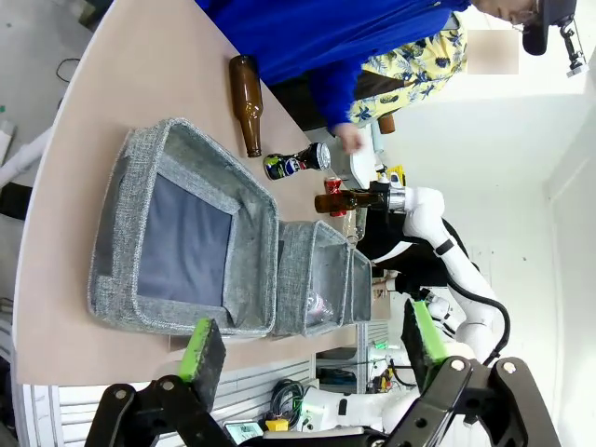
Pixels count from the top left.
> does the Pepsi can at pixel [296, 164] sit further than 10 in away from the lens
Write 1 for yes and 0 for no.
1
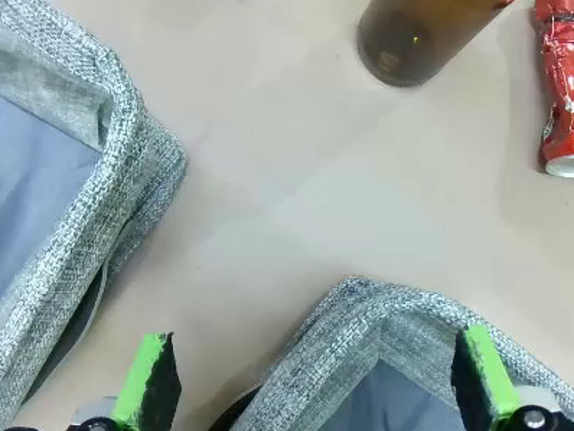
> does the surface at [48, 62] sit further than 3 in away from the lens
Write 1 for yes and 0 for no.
1
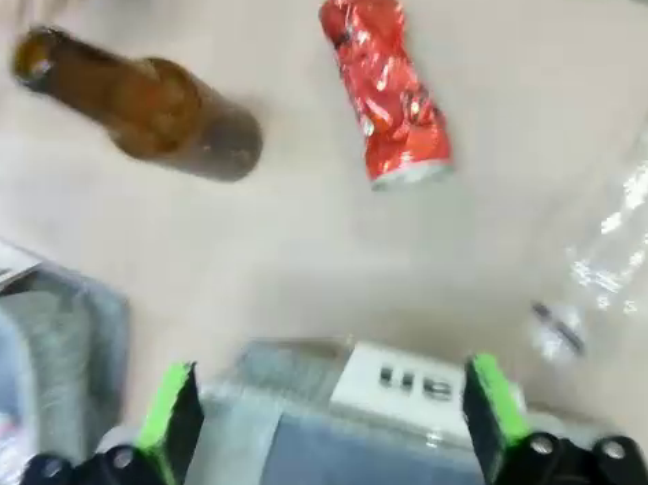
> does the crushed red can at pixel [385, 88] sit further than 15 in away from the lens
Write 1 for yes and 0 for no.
0
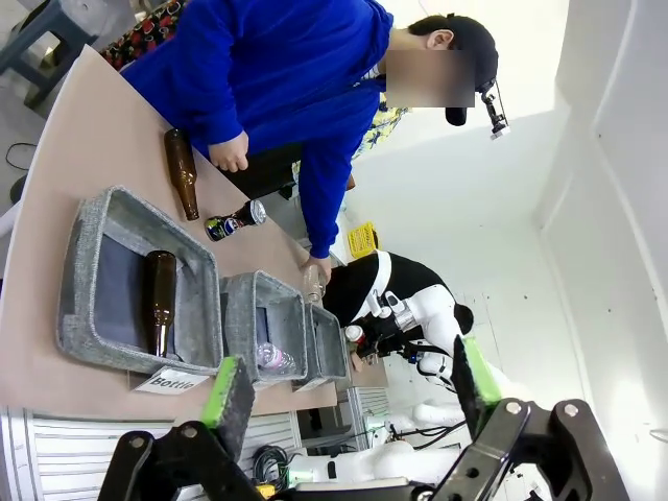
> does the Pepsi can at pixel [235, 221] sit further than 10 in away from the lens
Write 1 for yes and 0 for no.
1
